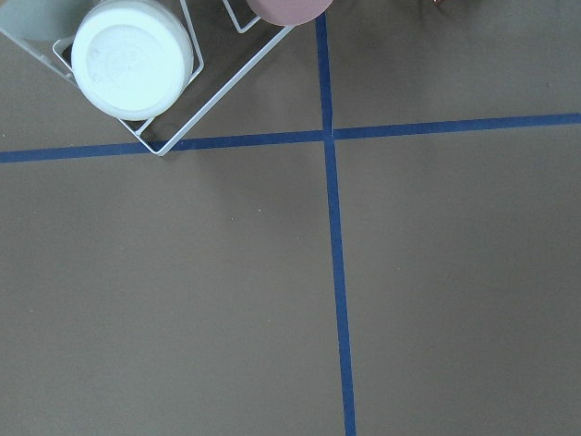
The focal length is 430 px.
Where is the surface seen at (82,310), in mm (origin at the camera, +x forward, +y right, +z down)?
(379, -184, 82)

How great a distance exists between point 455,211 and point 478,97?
0.349 ft

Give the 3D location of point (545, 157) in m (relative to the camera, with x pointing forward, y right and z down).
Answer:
(0.392, 0.233, -0.055)

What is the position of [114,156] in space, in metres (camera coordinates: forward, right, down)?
(0.380, -0.155, -0.054)

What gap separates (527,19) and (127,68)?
361mm

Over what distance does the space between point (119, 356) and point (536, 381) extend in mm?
377

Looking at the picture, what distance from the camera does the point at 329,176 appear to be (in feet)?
1.266

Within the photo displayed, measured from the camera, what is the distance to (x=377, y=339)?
38.7 cm

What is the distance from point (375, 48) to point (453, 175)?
5.29 inches

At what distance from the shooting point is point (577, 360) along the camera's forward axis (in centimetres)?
39.2

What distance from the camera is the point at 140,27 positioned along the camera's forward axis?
0.718 feet

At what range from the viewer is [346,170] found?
0.387 meters

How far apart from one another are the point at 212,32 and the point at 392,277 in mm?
271

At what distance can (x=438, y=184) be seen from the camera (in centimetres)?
38.9

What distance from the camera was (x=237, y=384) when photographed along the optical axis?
38.3 cm

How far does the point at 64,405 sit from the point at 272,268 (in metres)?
0.220

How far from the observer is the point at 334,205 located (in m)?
0.386

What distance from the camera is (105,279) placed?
14.95 inches
